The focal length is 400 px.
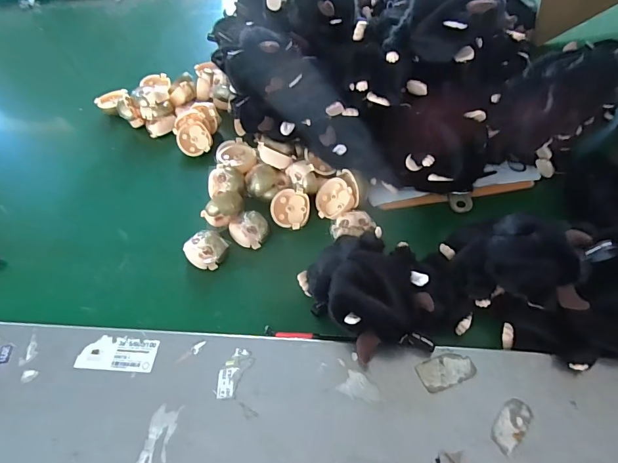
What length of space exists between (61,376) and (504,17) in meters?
0.60

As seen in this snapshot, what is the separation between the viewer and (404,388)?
345 mm

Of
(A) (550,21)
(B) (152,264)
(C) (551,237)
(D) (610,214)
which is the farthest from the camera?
(A) (550,21)

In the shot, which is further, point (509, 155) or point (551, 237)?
point (509, 155)

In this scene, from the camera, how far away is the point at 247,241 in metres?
0.47

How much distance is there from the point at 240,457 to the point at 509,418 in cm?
22.4

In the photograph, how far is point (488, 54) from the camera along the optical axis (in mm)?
466

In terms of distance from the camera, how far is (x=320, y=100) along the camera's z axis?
0.45m

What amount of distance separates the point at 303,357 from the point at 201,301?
14.5cm

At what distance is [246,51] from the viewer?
42.9 cm

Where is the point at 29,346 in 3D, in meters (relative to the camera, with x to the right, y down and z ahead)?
(-0.283, 0.117, 0.400)

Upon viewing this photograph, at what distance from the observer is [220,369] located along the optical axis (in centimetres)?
36.9

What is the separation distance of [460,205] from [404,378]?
22.8 cm

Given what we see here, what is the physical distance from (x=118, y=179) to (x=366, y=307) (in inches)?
15.88

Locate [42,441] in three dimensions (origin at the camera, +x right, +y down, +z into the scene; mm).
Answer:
(-236, 186, 349)

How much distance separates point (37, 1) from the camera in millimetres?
914

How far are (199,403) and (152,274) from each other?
179mm

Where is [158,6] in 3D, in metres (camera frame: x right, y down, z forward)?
(-0.329, -0.492, 0.863)

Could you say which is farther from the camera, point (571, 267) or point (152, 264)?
point (152, 264)

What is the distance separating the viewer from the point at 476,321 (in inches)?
15.33

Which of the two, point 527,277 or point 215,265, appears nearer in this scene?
point 527,277

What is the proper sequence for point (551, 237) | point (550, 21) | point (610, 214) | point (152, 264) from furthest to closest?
point (550, 21) > point (152, 264) > point (610, 214) > point (551, 237)

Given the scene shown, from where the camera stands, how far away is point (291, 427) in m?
0.34
